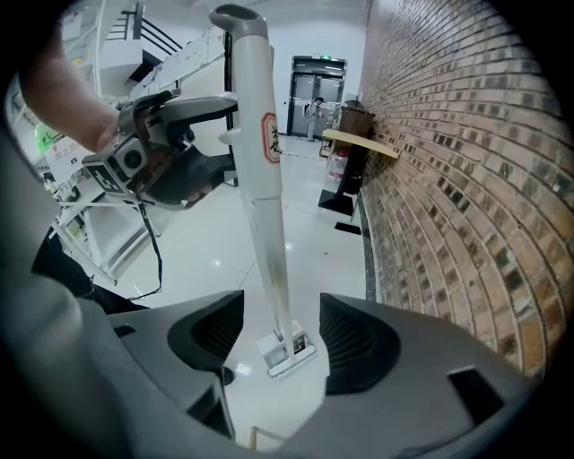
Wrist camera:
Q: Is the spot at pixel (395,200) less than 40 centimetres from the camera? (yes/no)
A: no
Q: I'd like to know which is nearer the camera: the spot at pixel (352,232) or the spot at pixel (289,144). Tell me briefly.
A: Going with the spot at pixel (352,232).
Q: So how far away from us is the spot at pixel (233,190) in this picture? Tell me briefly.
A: It's roughly 156 centimetres from the lens.
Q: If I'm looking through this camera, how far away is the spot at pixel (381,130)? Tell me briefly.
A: 114 centimetres.
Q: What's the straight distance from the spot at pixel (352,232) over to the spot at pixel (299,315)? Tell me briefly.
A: About 87 centimetres, straight-line.
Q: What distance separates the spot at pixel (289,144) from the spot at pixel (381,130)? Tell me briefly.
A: Around 299 centimetres, point to point.
